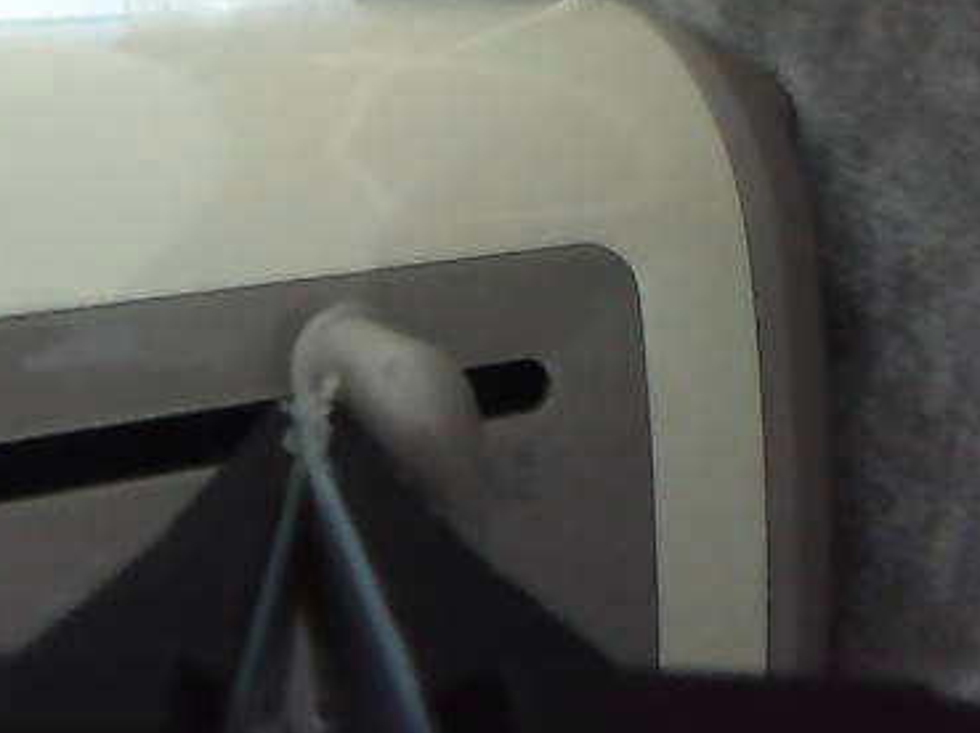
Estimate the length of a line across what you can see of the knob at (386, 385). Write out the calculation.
Real span ≈ 3.1 cm
Endpoints: (310, 318), (487, 474)
Span in the image = sqrt((487 - 310)^2 + (474 - 318)^2) = 236 px
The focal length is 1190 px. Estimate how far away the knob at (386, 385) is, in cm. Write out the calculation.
Depth = focal length * real span / span in the image = 1190 * 3.1 / 236 = 15.6 cm
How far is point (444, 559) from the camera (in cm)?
9.5
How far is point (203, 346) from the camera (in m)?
0.159
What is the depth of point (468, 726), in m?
0.066
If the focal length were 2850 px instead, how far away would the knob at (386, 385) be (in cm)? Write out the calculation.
Depth = focal length * real span / span in the image = 2850 * 3.1 / 236 = 37.4 cm
